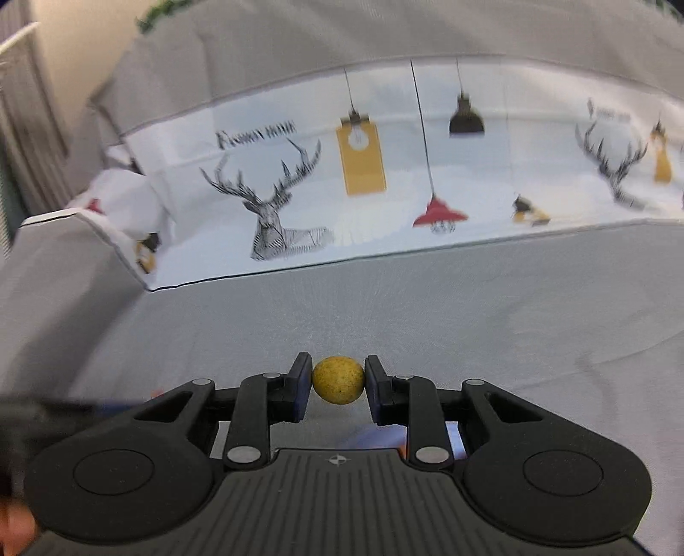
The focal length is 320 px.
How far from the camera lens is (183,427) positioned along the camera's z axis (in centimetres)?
6.3

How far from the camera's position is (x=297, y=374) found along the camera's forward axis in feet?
0.354

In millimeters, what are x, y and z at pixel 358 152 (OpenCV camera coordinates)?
(30, -202, 454)

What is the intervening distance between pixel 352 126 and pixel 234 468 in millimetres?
475

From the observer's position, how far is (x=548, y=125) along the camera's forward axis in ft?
1.259

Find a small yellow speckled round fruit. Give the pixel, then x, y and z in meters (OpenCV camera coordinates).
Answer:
(338, 380), at (0.000, 0.037, 0.122)

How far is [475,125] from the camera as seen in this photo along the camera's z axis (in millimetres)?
409

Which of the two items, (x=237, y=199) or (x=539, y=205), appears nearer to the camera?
(x=539, y=205)

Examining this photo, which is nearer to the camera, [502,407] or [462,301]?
[502,407]

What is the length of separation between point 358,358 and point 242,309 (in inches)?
6.47

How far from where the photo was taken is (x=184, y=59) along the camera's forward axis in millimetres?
390

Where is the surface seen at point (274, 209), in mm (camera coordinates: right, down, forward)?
(-103, -123, 490)

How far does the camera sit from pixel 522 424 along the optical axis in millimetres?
62

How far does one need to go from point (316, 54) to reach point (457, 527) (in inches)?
20.54

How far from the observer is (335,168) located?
0.467 m

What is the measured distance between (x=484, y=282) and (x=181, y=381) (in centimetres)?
36.0

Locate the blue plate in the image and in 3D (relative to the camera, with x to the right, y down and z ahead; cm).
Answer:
[380,439], at (3.1, 11.2, 21.6)

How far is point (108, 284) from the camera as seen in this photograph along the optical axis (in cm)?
36.2

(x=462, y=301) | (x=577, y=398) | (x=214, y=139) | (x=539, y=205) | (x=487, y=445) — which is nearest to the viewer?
(x=487, y=445)
